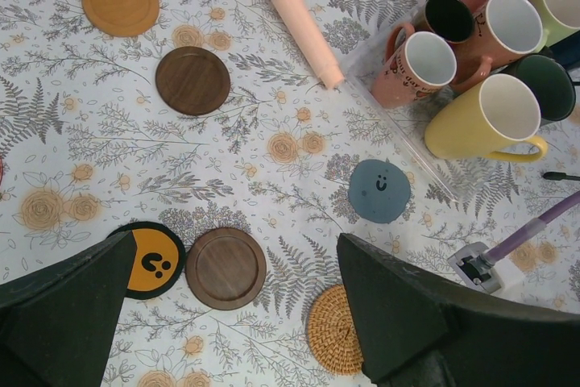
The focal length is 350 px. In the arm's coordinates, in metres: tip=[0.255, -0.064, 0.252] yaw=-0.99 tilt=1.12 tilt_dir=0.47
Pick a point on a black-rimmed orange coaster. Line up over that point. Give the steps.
Black-rimmed orange coaster: at (161, 253)
Spot straight below the gripper: (192, 263)
Offset right in the picture ≈ -0.033 m
Offset up in the picture ≈ 0.011 m
Picture right, in the arm's axes = (cos(yaw), sin(yaw)) = (cos(-0.99), sin(-0.99)) = (0.549, -0.836)
Picture up, in the arm's axes = (-sin(yaw), cos(yaw)) = (0.836, 0.549)
Move = offset right · picture right + offset up · picture up = -0.033 · (0.549, -0.836) + 0.011 · (0.836, 0.549) = (-0.009, 0.034) m
Goal = tip + move = (0.255, -0.064) + (-0.009, 0.034) = (0.246, -0.030) m
Distance to move = √((-0.009)² + 0.034²) = 0.035 m
Already lined up (within 0.02 m)? 0.035 ≥ 0.02, so no
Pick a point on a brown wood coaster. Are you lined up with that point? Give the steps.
Brown wood coaster: at (225, 262)
Spot straight below the gripper: (192, 263)
Offset right in the picture ≈ 0.036 m
Offset up in the picture ≈ 0.002 m
Picture right, in the arm's axes = (cos(yaw), sin(yaw)) = (cos(-0.99), sin(-0.99)) = (0.549, -0.836)
Picture up, in the arm's axes = (-sin(yaw), cos(yaw)) = (0.836, 0.549)
Move = offset right · picture right + offset up · picture up = 0.036 · (0.549, -0.836) + 0.002 · (0.836, 0.549) = (0.021, -0.029) m
Goal = tip + move = (0.255, -0.064) + (0.021, -0.029) = (0.276, -0.093) m
Distance to move = √(0.021² + (-0.029)²) = 0.036 m
Lined up (within 0.02 m)? 0.036 ≥ 0.02, so no
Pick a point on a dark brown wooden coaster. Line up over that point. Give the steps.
Dark brown wooden coaster: at (192, 74)
Spot straight below the gripper: (192, 263)
Offset right in the picture ≈ -0.007 m
Offset up in the picture ≈ 0.226 m
Picture right, in the arm's axes = (cos(yaw), sin(yaw)) = (cos(-0.99), sin(-0.99)) = (0.549, -0.836)
Picture up, in the arm's axes = (-sin(yaw), cos(yaw)) = (0.836, 0.549)
Move = offset right · picture right + offset up · picture up = -0.007 · (0.549, -0.836) + 0.226 · (0.836, 0.549) = (0.185, 0.130) m
Goal = tip + move = (0.255, -0.064) + (0.185, 0.130) = (0.440, 0.066) m
Distance to move = √(0.185² + 0.130²) = 0.226 m
Already lined up (within 0.02 m)? 0.226 ≥ 0.02, so no
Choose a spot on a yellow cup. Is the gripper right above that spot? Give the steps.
Yellow cup: at (500, 117)
Spot straight below the gripper: (192, 263)
Offset right in the picture ≈ 0.357 m
Offset up in the picture ≈ 0.171 m
Picture right, in the arm's axes = (cos(yaw), sin(yaw)) = (cos(-0.99), sin(-0.99)) = (0.549, -0.836)
Picture up, in the arm's axes = (-sin(yaw), cos(yaw)) = (0.836, 0.549)
Move = offset right · picture right + offset up · picture up = 0.357 · (0.549, -0.836) + 0.171 · (0.836, 0.549) = (0.339, -0.205) m
Goal = tip + move = (0.255, -0.064) + (0.339, -0.205) = (0.594, -0.269) m
Distance to move = √(0.339² + (-0.205)²) = 0.396 m
Lined up (within 0.02 m)? 0.396 ≥ 0.02, so no
